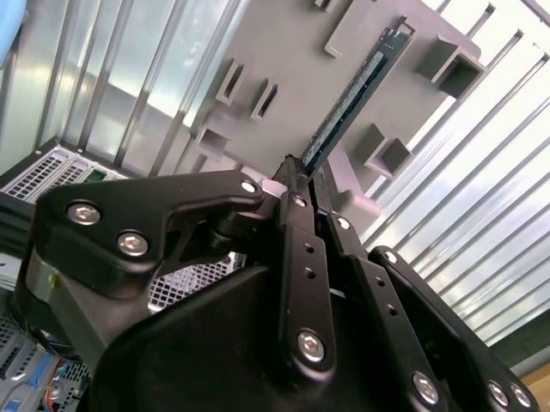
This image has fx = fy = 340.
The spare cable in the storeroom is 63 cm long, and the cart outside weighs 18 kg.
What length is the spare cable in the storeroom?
63 cm
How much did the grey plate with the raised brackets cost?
The photo can't show its price.
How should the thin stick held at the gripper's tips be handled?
Hold it gently by its edges and avoid bending it or touching any metal contacts.
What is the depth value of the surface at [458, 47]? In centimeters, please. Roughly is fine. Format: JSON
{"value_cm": 28}
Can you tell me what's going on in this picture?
A black robotic gripper holds a thin, dark stick resembling a memory module in front of a grey plate with raised brackets, with ribbed, shiny panels around it.
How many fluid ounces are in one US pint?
16 fluid ounces
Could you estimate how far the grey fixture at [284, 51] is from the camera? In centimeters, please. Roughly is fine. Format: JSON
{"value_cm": 31}
